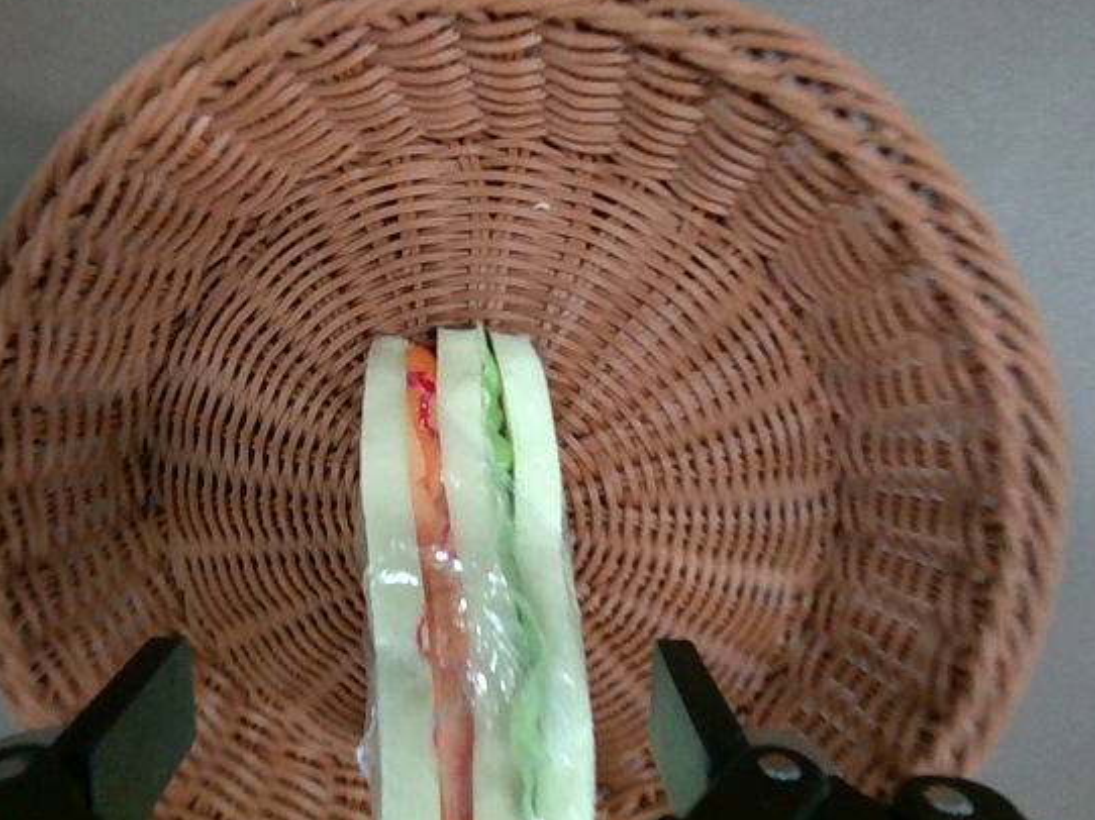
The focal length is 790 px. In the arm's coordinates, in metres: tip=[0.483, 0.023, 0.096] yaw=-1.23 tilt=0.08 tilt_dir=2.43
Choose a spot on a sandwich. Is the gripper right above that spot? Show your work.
Sandwich: pixel (469, 602)
Going straight down, the gripper lands at: (437, 614)
Error right in the picture: about 0.008 m
Error up in the picture: about 0.000 m
Picture right, in the arm's axes = (cos(yaw), sin(yaw)) = (cos(-1.23), sin(-1.23)) = (0.334, -0.942)
Picture up, in the arm's axes = (-sin(yaw), cos(yaw)) = (0.942, 0.334)
Move = error right * picture right + error up * picture up = 0.008 * (0.334, -0.942) + 0.000 * (0.942, 0.334) = (0.003, -0.008) m
New position = tip + move = (0.483, 0.023) + (0.003, -0.008) = (0.486, 0.015) m
Distance to move = sqrt(0.003^2 + (-0.008)^2) = 0.009 m
Lined up (within 0.02 m)? 0.009 < 0.02, so yes
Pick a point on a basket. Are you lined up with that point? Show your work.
Basket: pixel (784, 411)
Going straight down, the gripper lands at: (437, 614)
Error right in the picture: about 0.096 m
Error up in the picture: about 0.033 m
Picture right, in the arm's axes = (cos(yaw), sin(yaw)) = (cos(-1.23), sin(-1.23)) = (0.334, -0.942)
Picture up, in the arm's axes = (-sin(yaw), cos(yaw)) = (0.942, 0.334)
Move = error right * picture right + error up * picture up = 0.096 * (0.334, -0.942) + 0.033 * (0.942, 0.334) = (0.063, -0.079) m
New position = tip + move = (0.483, 0.023) + (0.063, -0.079) = (0.546, -0.056) m
Distance to move = sqrt(0.063^2 + (-0.079)^2) = 0.101 m
Lined up (within 0.02 m)? 0.101 >= 0.02, so no
